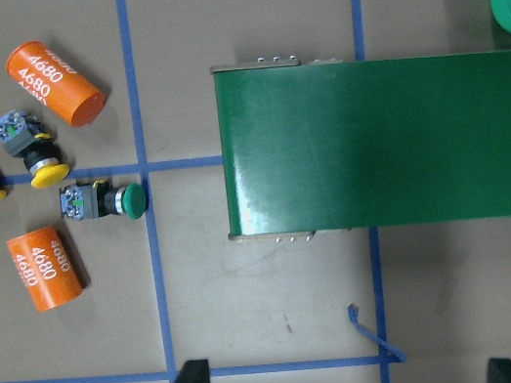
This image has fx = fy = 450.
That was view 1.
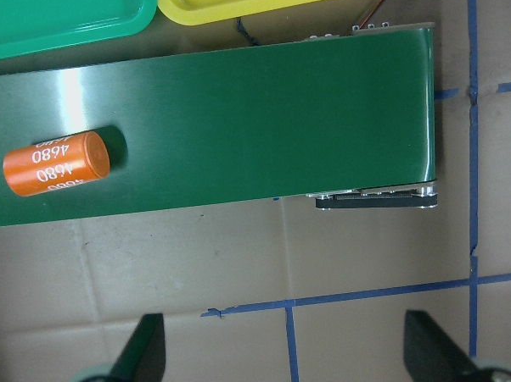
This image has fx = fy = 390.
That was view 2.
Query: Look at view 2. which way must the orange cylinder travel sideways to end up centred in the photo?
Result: right
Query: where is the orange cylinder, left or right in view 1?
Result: left
